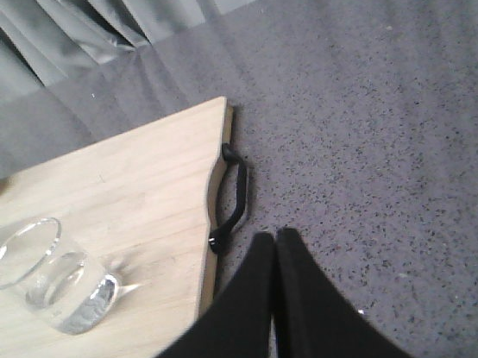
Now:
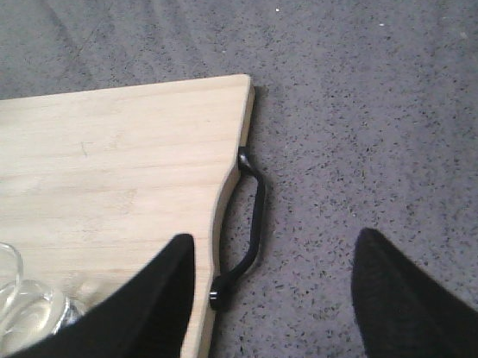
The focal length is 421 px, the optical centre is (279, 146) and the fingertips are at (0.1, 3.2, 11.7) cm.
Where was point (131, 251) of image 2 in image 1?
[146, 230]
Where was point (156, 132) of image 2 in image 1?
[157, 152]
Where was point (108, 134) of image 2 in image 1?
[120, 164]
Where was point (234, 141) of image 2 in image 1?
[217, 140]
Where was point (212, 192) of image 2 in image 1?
[204, 177]
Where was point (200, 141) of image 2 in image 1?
[191, 148]
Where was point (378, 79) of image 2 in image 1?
[327, 75]
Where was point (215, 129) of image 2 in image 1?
[202, 137]
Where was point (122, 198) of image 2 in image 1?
[136, 200]
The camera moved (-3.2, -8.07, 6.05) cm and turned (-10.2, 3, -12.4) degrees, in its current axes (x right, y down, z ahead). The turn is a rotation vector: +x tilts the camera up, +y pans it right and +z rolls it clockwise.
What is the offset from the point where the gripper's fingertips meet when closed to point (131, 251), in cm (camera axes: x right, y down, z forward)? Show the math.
Match in image 1: (146, 230)
Lens distortion: small
Without the rotation = (146, 230) rotated by (10.2, -3, 12.4) degrees = (116, 123)
Parallax in y = 123 - 251 = -128 px
Pixels from centre = 123 - 146 = -23 px
Depth = (focal length * move down - pixels from centre * move ahead) / parallax = (421 * (-8.07) - (-23) * 6.05) / (-128) = (-3397.47 - (-139.15)) / (-128) = -3258.32 / (-128) = 25.5 cm
Right of the camera = (x - centre x) * depth / focal length = (131 - 279) * 25.5 / 421 = -9.0 cm
Down from the camera = (y - centre y) * depth / focal length = (251 - 146) * 25.5 / 421 = 6.4 cm
From the fingertips = (right, down, depth) - fingertips = (-9.0, 6.4, 25.5) - (0.1, 3.2, 11.7) = (-9.1, 3.2, 13.8) cm
If I closed now, would that point be between the fingertips? no
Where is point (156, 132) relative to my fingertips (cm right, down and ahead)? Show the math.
Match in image 1: (157, 152)
Lens distortion: small
Without the rotation = (157, 152) rotated by (10.2, -3, 12.4) degrees = (140, 46)
Parallax in y = 46 - 132 = -86 px
Pixels from centre = 46 - 146 = -100 px
Depth = (focal length * move down - pixels from centre * move ahead) / parallax = (421 * (-8.07) - (-100) * 6.05) / (-86) = (-3397.47 - (-605)) / (-86) = -2792.47 / (-86) = 32.5 cm
Right of the camera = (x - centre x) * depth / focal length = (156 - 279) * 32.5 / 421 = -9.5 cm
Down from the camera = (y - centre y) * depth / focal length = (132 - 146) * 32.5 / 421 = -1.1 cm
From the fingertips = (right, down, depth) - fingertips = (-9.5, -1.1, 32.5) - (0.1, 3.2, 11.7) = (-9.6, -4.3, 20.8) cm
If I closed now, would that point be between the fingertips? no
